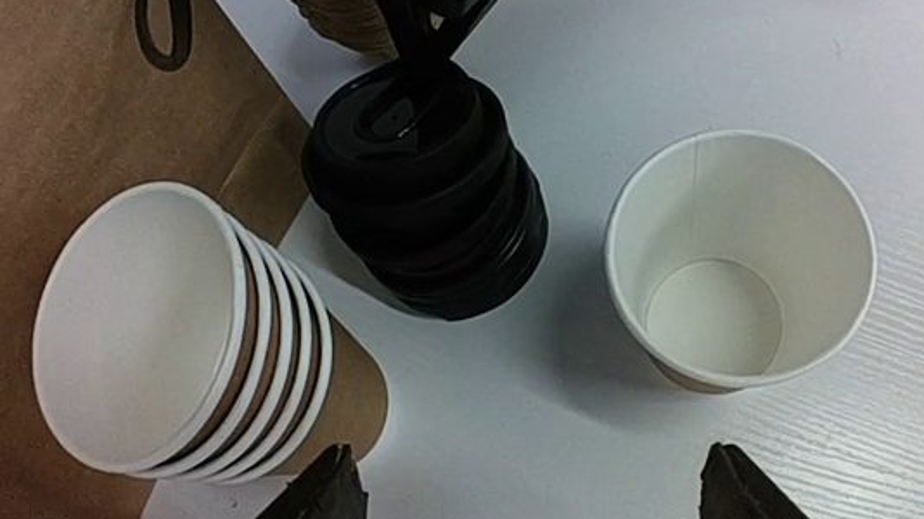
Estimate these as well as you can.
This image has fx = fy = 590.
Where would you grab the cup, its right or left side, to pull it out toward the nearest side edge of the image?
A) left B) right
B) right
With the picture turned half a revolution, where would the cup lie relative to the gripper, left or right?
A) right B) left
B) left
After flipping this image so top swaps with bottom, is the brown paper bag at 94,123 on the right or left?
A) right B) left
B) left
